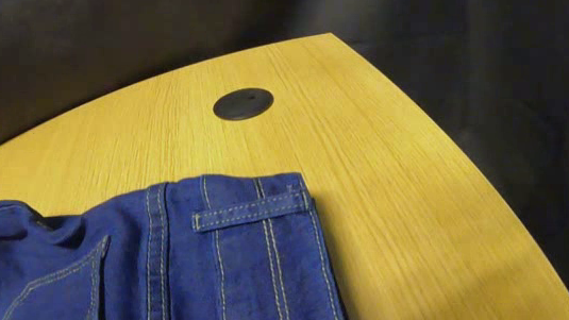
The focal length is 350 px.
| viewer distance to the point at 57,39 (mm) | 340 |
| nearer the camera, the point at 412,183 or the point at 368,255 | point at 368,255 |
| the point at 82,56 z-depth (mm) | 371 |
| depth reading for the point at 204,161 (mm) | 271 |
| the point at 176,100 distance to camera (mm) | 366 |
